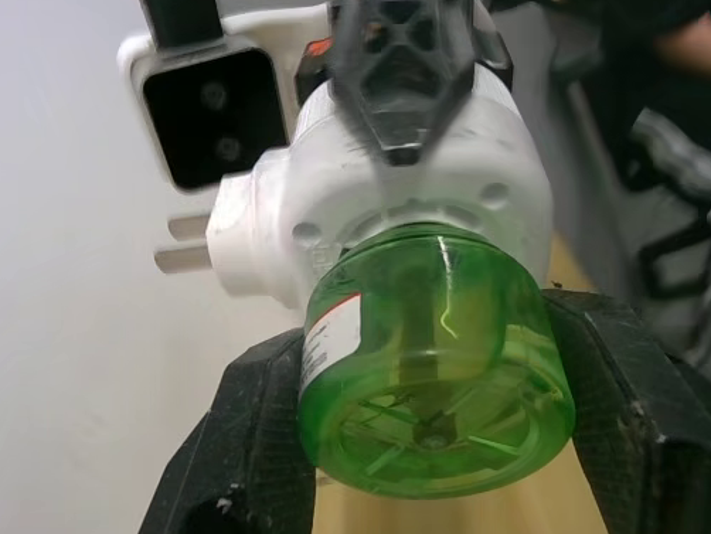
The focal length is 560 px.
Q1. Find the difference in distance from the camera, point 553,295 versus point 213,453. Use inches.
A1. 0.9 inches.

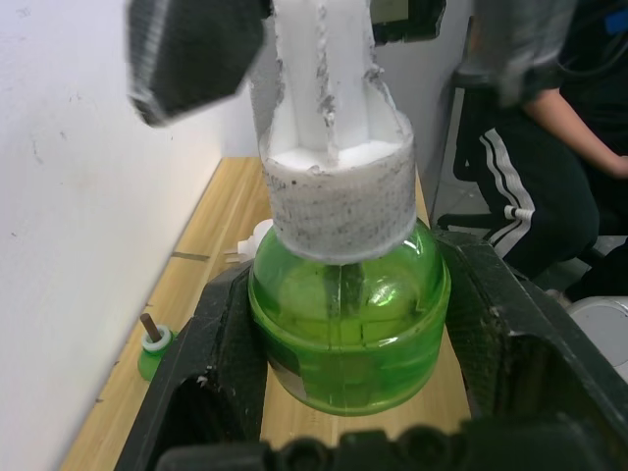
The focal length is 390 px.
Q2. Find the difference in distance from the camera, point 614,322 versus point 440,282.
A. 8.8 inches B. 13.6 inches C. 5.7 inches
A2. A

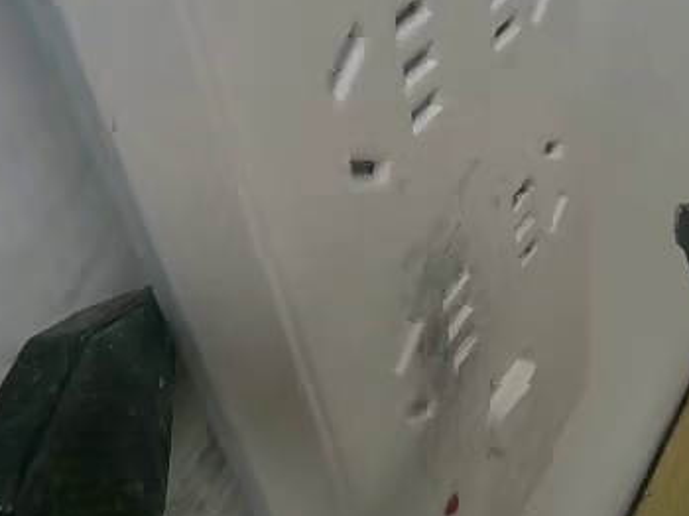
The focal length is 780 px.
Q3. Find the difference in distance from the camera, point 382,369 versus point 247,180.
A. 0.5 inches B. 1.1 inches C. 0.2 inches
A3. B

